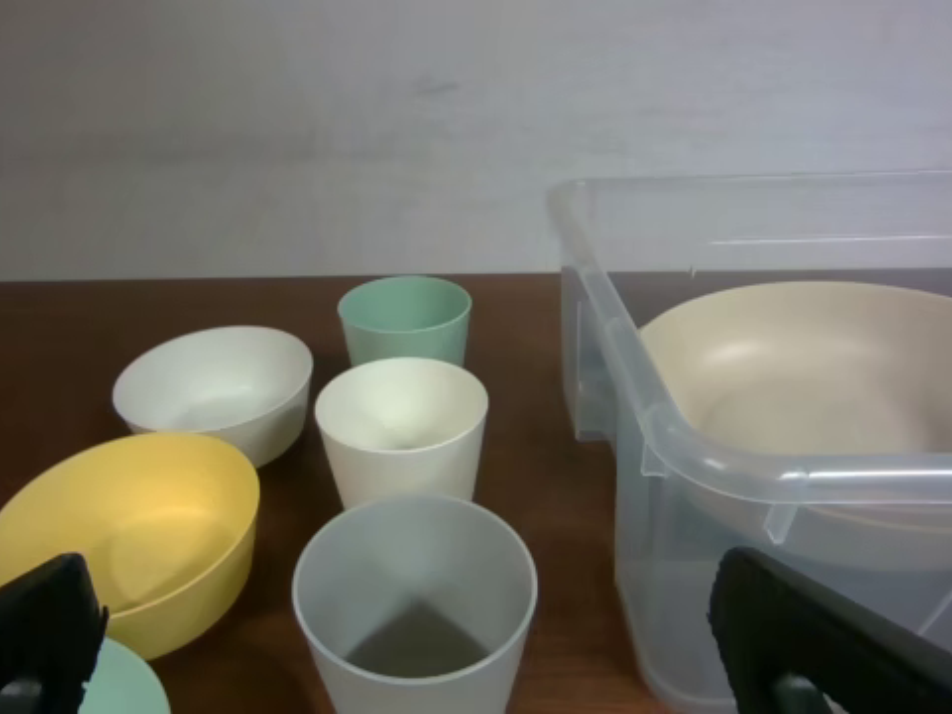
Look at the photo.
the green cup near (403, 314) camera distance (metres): 0.410
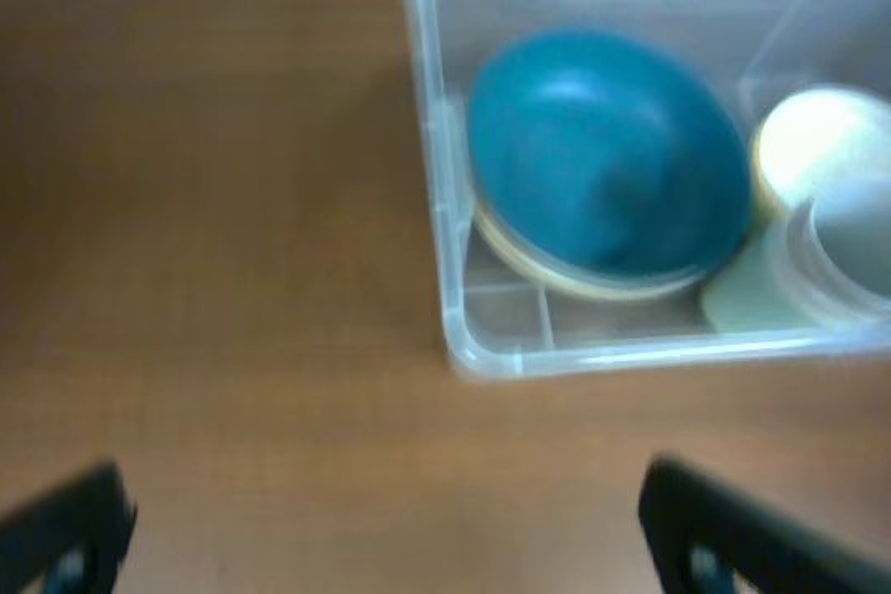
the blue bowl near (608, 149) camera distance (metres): 0.413
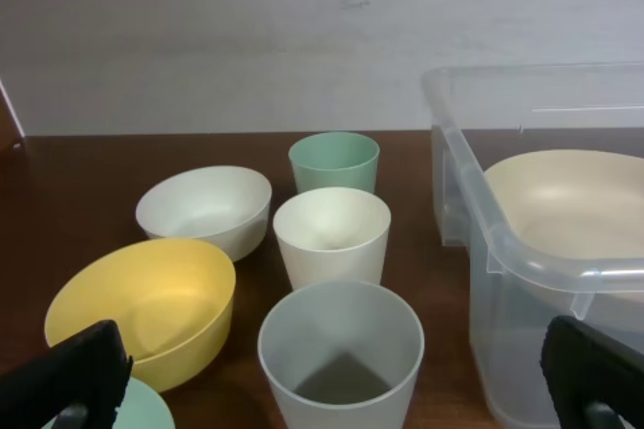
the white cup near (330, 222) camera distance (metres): 0.331
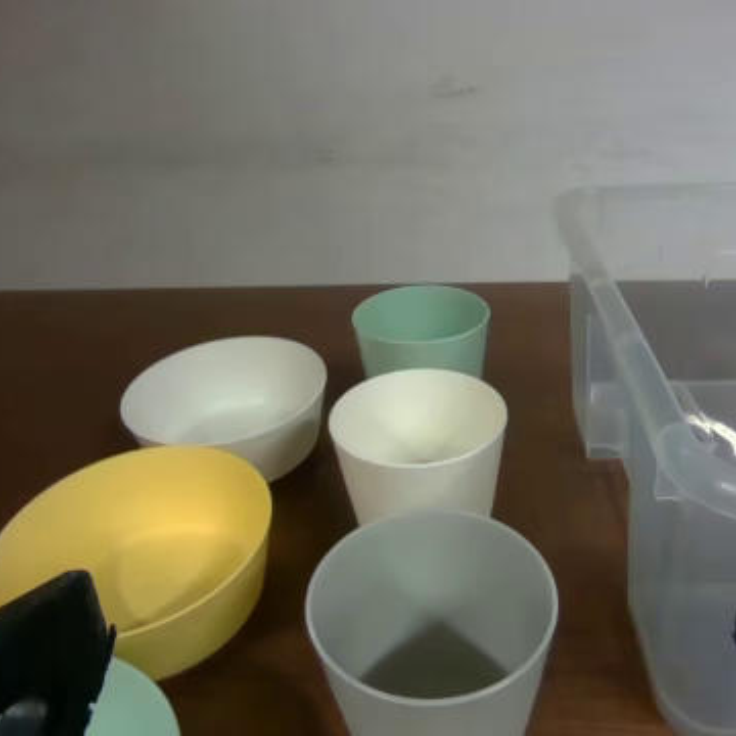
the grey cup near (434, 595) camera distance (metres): 0.255
